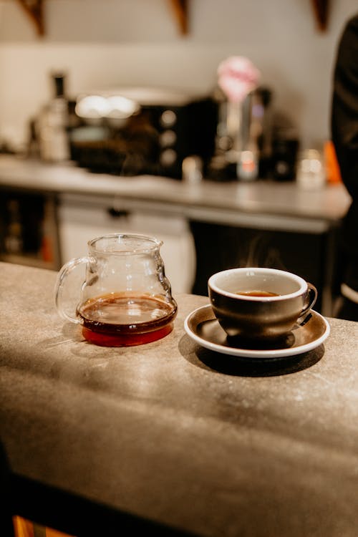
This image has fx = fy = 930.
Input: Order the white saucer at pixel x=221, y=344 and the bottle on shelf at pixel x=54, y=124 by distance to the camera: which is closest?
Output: the white saucer
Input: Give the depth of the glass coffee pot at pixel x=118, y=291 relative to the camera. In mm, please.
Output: 1211 millimeters
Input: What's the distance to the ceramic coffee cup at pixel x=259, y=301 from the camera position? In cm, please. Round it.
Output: 111 centimeters
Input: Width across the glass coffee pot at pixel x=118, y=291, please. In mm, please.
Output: 149 millimeters
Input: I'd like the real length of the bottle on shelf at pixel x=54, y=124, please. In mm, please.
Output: 263 millimeters
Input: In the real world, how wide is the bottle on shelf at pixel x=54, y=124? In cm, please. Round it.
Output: 9 centimeters
